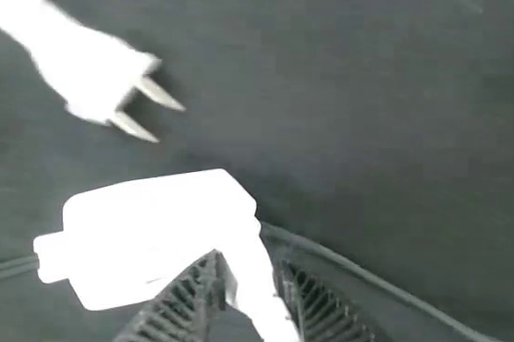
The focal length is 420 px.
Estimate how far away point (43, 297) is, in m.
0.136
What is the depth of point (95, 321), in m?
0.139
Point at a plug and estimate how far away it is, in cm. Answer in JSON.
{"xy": [90, 67], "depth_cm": 11.6}
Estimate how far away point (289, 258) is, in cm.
13.7
